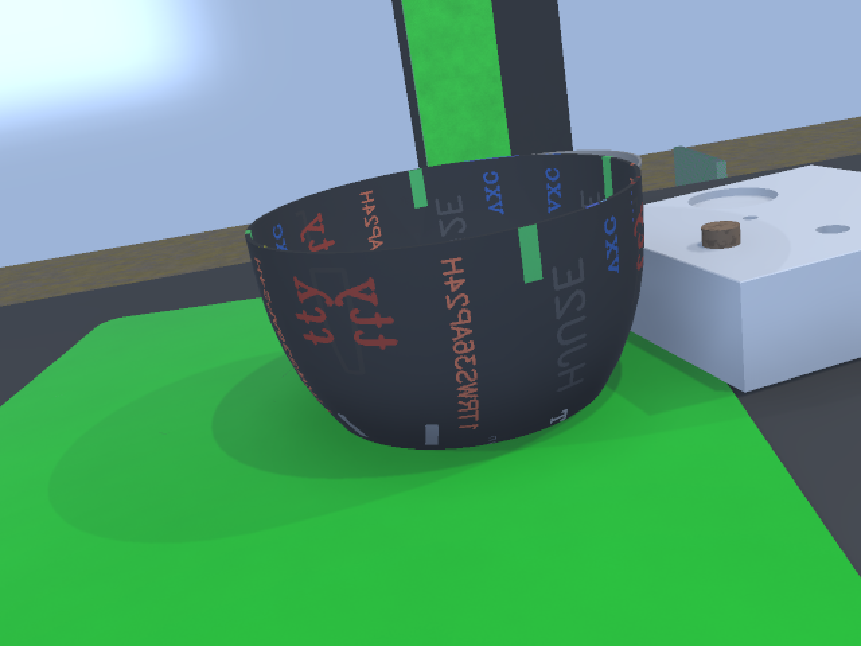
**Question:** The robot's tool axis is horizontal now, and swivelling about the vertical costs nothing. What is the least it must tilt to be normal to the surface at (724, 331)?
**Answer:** 0°.

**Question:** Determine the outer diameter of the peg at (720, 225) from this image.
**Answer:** 2 centimeters.

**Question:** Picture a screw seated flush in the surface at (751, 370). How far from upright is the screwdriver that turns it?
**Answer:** 90°.

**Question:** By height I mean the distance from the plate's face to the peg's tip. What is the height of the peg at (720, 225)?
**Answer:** 1 centimeter.

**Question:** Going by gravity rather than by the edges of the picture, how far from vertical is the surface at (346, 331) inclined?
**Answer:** 6°.

